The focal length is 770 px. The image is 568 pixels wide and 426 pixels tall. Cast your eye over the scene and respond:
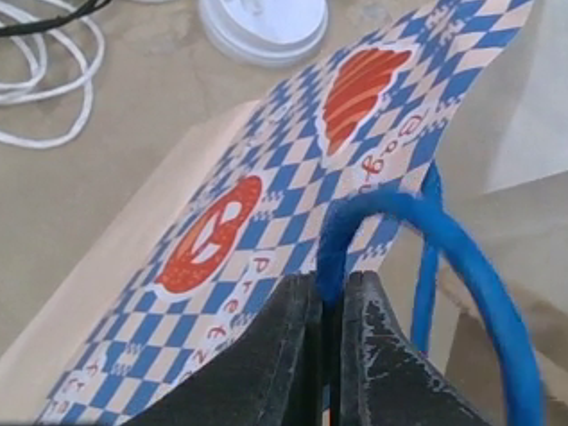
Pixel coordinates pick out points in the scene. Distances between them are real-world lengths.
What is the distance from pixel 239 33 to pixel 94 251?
166mm

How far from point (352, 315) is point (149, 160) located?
38.0 centimetres

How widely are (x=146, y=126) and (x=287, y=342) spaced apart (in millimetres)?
399

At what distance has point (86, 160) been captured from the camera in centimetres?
47.2

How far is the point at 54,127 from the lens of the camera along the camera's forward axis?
47.2 cm

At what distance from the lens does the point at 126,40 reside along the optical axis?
503 millimetres

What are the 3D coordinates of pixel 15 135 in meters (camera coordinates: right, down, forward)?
(-0.154, -0.046, 0.464)

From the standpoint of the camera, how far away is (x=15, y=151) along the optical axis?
46.2 centimetres

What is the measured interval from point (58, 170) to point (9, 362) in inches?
4.36

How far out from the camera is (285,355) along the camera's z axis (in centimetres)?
10.0

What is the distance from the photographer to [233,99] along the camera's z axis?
20.02 inches

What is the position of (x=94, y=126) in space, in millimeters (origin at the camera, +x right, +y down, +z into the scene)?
(-113, -53, 479)

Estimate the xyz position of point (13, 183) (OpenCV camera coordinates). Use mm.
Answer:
(-152, -18, 456)

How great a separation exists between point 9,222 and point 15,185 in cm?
2.2

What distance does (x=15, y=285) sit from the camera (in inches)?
17.32

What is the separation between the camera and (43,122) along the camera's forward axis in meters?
0.471

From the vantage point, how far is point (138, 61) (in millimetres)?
500
